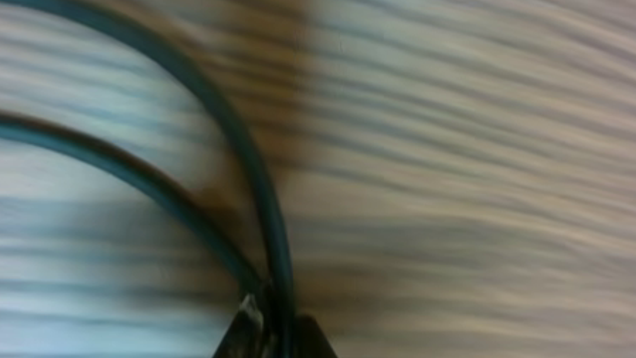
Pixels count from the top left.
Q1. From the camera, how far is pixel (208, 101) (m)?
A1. 0.084 meters

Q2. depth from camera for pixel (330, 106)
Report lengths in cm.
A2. 8.9 centimeters

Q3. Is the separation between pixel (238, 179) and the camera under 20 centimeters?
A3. yes

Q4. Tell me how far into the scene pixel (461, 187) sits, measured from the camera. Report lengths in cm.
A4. 10.0 centimeters

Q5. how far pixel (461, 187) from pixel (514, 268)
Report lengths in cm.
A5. 2.5 centimeters

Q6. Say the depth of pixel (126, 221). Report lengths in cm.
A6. 8.8 centimeters

